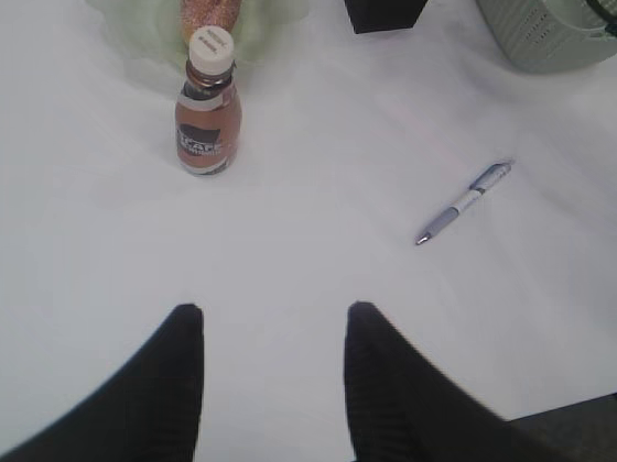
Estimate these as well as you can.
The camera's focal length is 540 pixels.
**Measure the sideways offset of the bottle at (209, 113) from the jaws. (Unit: inches) Just the number. Use signs: + is right.**
-2

**Tell me the along-axis distance from the gripper's tips to the bottle at (209, 113). (Unit: inches) Just the number.**
13

